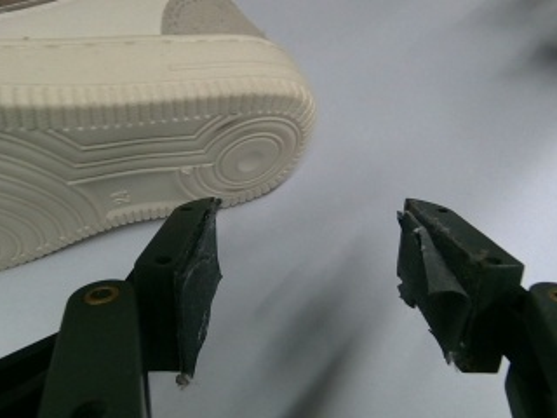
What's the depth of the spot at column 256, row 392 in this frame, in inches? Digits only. 4.4
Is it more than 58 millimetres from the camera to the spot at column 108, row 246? yes
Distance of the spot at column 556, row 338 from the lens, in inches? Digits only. 2.2
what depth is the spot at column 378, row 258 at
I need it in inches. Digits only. 5.4
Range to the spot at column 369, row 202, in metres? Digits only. 0.151
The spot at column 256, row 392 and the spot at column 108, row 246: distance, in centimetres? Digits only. 7.2
